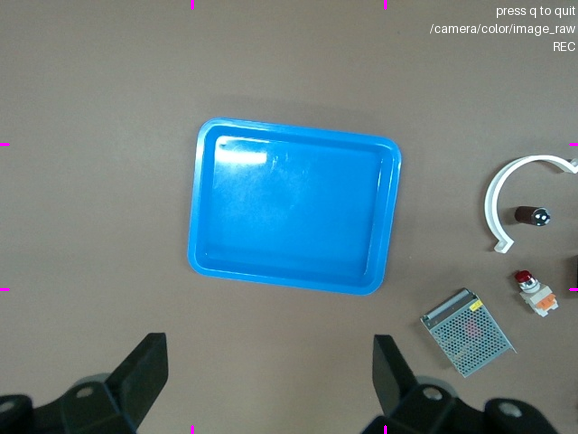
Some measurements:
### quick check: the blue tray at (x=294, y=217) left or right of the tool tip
right

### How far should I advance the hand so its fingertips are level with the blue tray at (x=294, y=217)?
~44.9cm

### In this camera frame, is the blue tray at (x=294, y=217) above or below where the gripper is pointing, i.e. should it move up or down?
up

